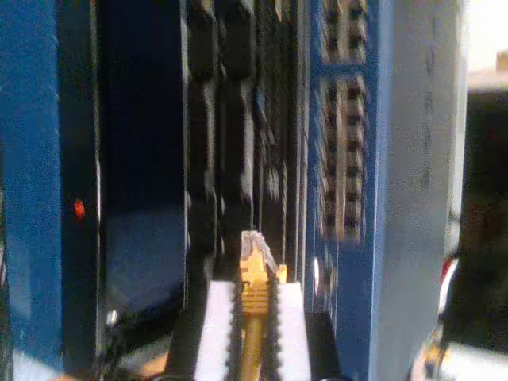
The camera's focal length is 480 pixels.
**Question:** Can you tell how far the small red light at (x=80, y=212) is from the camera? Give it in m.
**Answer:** Depth: 0.406 m.

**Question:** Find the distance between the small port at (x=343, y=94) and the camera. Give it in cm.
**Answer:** It's about 28.0 cm away.

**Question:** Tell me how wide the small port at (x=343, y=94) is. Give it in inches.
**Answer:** Looks like 1.0 in.

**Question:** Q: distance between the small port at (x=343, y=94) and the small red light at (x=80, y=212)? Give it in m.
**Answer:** Close to 0.246 m.

